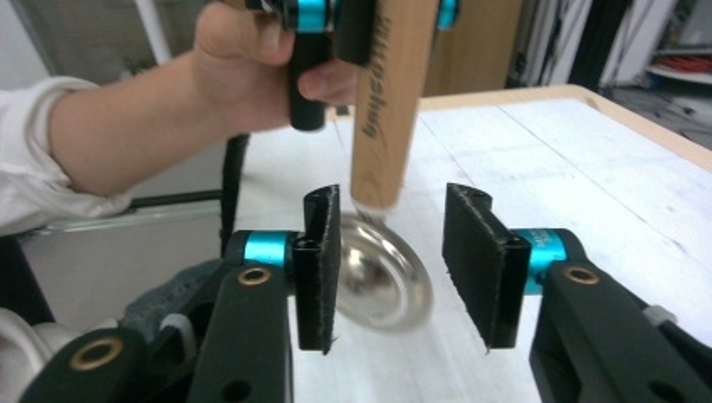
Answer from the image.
Prompt: Calculate the distance from the spot at pixel column 430, row 113 to the handle at column 383, row 101. Answer in a sentence.
Response: Taking depth into account, the spot at pixel column 430, row 113 and the handle at column 383, row 101 are 0.439 metres apart.

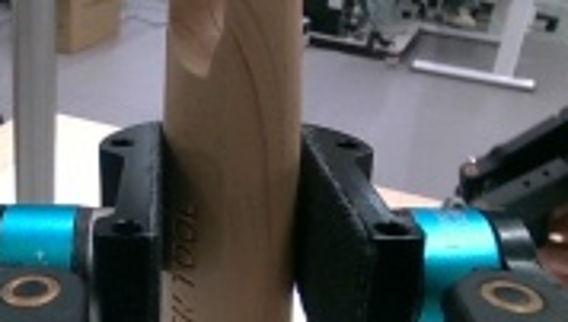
Prompt: Calculate the distance from the spot at pixel column 157, row 180 to the wooden handle at column 231, row 87. Answer in a sentence.
Response: Taking depth into account, the spot at pixel column 157, row 180 and the wooden handle at column 231, row 87 are 0.015 metres apart.

